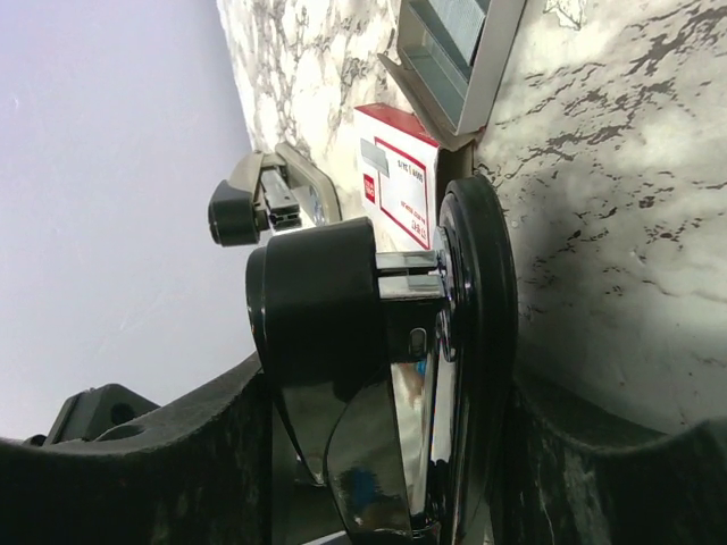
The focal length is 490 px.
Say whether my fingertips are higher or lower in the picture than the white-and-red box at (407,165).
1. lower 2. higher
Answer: 1
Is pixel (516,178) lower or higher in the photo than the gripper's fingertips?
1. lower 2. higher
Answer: 2
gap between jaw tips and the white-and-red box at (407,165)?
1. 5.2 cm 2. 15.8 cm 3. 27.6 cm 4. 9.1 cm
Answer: 1
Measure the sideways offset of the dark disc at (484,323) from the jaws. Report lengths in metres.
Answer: Right: 0.017 m
